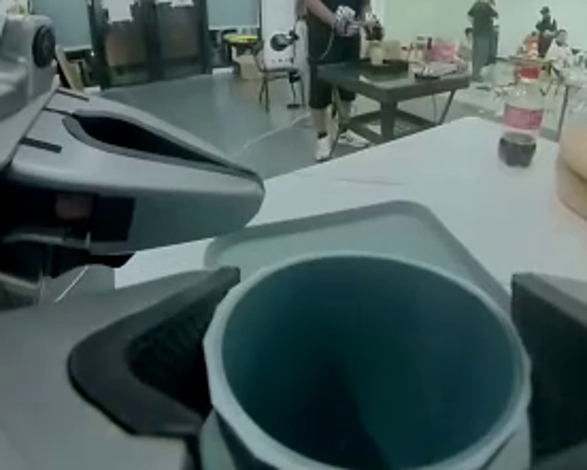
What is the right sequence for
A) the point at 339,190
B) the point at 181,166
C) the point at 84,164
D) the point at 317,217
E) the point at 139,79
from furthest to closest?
the point at 139,79 > the point at 339,190 > the point at 317,217 > the point at 181,166 > the point at 84,164

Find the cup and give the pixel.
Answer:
[364, 385]

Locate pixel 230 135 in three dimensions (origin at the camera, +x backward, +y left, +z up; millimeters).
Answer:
(-2625, 543, 803)

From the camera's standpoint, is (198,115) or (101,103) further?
(198,115)

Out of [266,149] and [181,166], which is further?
[266,149]

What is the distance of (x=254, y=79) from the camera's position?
4.23 meters

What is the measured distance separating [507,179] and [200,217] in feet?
1.43

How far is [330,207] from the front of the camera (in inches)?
15.75

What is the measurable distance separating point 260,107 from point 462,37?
474.4 cm

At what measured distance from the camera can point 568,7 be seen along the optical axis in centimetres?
317.1

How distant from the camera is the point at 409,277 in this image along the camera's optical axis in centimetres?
10.4

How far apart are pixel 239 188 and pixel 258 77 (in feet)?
15.13

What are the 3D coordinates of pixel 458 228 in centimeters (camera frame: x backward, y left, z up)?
(-33.9, -18.3, -0.1)

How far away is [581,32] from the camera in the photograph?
10.587ft

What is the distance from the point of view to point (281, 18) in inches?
169.83

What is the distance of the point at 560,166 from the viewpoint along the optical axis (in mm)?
333

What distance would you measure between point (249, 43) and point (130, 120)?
5.19m

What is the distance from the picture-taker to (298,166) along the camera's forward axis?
208.7 cm
